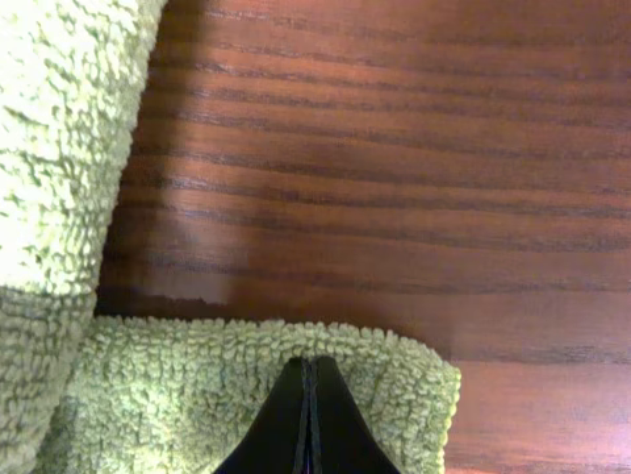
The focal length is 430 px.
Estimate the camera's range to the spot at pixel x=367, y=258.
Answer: Approx. 97 millimetres
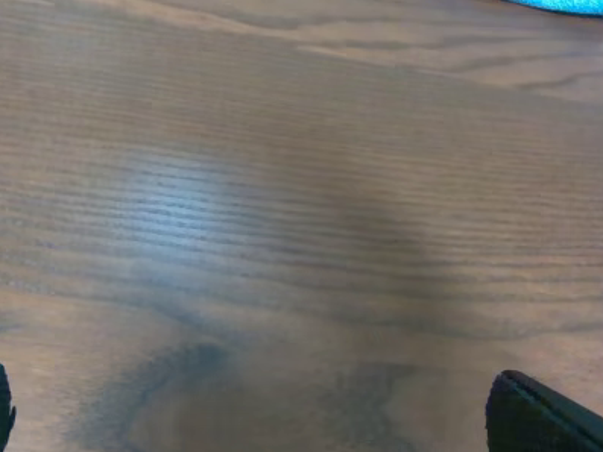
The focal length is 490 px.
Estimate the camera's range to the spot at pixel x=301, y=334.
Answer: Approx. 200 millimetres
